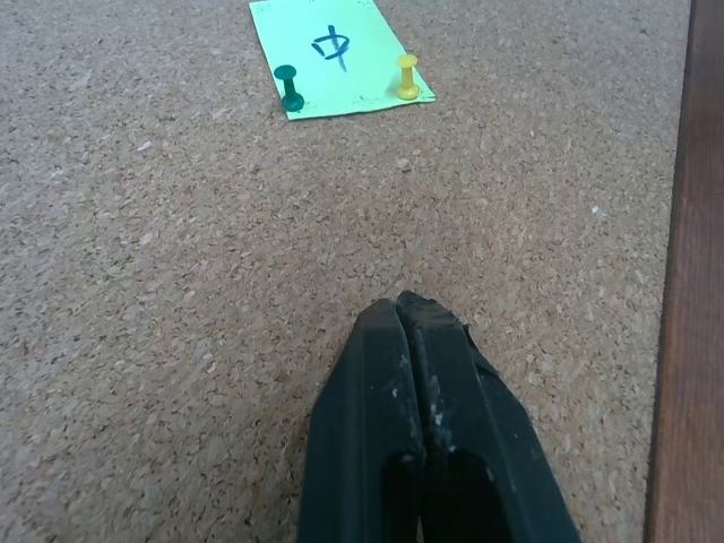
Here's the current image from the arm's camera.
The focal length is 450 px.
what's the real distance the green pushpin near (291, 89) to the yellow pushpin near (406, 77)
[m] 0.039 m
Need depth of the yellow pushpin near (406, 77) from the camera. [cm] 14.7 cm
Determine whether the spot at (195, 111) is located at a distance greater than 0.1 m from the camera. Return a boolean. True
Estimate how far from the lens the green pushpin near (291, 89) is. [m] 0.137 m
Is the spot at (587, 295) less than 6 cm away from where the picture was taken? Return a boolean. False
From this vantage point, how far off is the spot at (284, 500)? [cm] 8.2 cm
